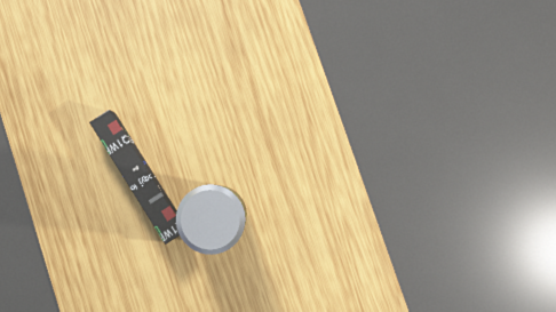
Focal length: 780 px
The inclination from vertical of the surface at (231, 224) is 90°.
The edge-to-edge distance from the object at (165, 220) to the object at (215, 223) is 0.004 metres.
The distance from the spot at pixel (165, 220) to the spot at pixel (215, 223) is 0.111 metres.
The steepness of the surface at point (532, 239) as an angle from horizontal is 0°.
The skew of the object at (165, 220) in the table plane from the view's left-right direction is 57°.
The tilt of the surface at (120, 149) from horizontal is 0°.
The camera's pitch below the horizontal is 87°.
